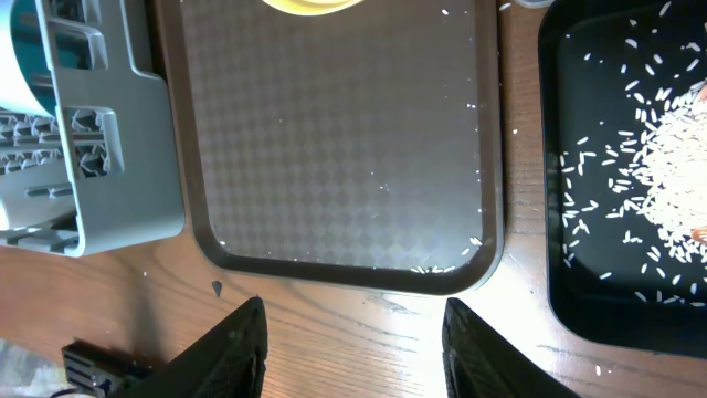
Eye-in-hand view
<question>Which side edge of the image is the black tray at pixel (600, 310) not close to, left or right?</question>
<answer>left</answer>
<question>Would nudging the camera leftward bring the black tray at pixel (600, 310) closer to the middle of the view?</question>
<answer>no</answer>
